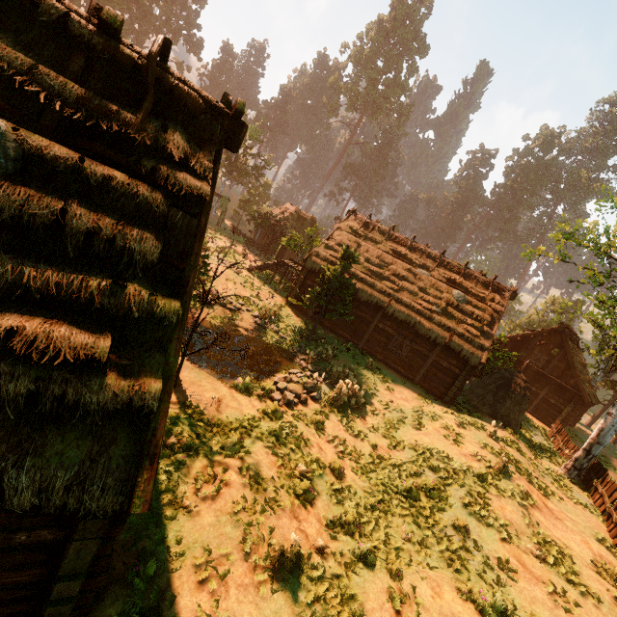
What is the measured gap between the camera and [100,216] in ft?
12.6

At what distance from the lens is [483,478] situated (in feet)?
35.1

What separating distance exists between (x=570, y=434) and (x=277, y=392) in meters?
29.5

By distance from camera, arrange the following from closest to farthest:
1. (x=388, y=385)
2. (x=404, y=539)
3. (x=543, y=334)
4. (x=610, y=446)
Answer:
(x=404, y=539), (x=388, y=385), (x=543, y=334), (x=610, y=446)

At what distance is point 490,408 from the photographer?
18.1 meters

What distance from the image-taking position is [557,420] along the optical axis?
2361 centimetres

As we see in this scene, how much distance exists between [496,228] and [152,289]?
254 ft

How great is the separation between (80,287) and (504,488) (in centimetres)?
1336

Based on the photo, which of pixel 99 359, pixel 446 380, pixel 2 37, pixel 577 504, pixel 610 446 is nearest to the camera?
pixel 99 359

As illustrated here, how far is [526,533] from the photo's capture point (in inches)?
359

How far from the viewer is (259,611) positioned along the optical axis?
18.0 ft

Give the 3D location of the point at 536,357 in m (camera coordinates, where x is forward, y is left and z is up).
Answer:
(27.59, -20.39, -4.35)

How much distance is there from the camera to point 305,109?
69188 millimetres

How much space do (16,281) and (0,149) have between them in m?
1.50

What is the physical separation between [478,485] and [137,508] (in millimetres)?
11155

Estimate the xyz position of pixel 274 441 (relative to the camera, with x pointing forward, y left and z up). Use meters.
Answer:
(9.70, 1.08, -4.17)

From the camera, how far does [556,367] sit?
26.4 m

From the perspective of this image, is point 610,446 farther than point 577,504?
Yes

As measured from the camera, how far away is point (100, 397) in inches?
130

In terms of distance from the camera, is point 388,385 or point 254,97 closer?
point 388,385

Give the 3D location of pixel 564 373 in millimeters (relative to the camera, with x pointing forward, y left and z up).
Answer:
(25969, -21546, -5478)

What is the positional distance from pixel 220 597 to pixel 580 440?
1346 inches

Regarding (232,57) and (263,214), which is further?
(232,57)
